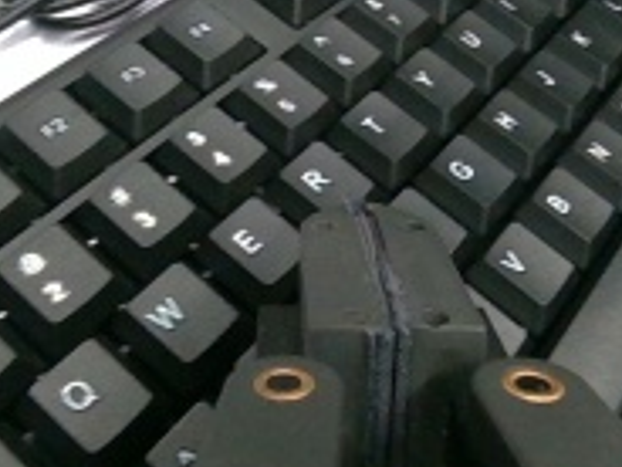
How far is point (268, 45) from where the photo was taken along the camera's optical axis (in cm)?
15.7

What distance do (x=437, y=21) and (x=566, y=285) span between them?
7.1 centimetres

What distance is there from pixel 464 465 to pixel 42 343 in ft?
0.238

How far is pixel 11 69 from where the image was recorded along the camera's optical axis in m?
0.163

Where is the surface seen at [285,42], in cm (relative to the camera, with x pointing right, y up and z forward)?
(-0.6, 4.2, 15.9)

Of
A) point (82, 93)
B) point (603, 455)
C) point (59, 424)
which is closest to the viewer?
point (603, 455)

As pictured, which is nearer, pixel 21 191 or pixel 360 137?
pixel 21 191

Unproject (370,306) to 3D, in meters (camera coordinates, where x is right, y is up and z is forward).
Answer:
(0.006, -0.008, 0.078)

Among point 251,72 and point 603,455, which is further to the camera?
point 251,72

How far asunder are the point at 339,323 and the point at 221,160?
6.6 cm

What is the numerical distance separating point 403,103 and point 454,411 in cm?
9.6

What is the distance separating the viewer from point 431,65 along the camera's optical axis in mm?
159

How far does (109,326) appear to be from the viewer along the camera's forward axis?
0.119 meters

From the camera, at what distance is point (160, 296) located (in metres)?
0.119

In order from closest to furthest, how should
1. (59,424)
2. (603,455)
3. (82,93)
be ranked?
1. (603,455)
2. (59,424)
3. (82,93)

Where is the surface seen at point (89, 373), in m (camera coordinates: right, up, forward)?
(-0.034, -0.021, 0.111)

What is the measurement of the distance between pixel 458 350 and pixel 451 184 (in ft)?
0.244

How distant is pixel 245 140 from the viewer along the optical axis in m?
0.138

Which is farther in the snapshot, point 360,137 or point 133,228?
point 360,137

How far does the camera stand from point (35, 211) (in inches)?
4.93

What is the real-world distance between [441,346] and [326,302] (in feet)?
0.042

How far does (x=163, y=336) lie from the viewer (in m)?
0.116

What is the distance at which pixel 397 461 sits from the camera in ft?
0.256
